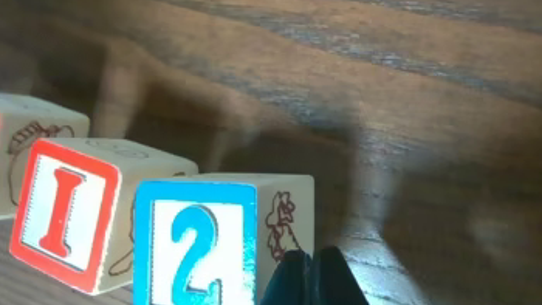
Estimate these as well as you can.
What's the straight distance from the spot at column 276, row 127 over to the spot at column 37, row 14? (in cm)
9.9
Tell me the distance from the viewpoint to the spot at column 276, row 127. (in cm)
13.0
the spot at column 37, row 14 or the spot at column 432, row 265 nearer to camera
spot at column 432, row 265
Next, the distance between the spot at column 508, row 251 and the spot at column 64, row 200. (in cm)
10.0
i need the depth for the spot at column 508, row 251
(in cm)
10.5
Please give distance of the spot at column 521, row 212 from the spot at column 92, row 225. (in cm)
9.3
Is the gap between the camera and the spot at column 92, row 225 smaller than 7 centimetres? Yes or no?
No.
